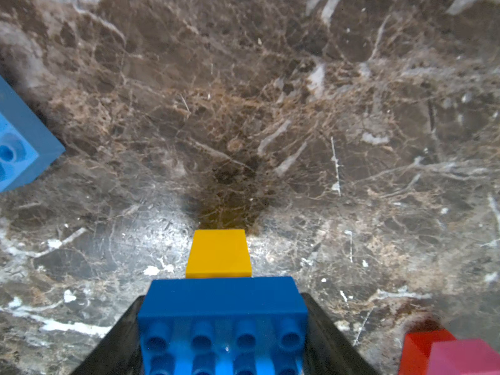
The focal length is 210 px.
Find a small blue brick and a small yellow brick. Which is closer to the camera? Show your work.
Small blue brick: pixel (216, 326), depth: about 7.8 cm
Small yellow brick: pixel (220, 256), depth: about 11.0 cm
Depths: 7.8 < 11.0
Closer: small blue brick
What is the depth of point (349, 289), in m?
0.15
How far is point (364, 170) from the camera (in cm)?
12.6
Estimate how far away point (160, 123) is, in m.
0.12
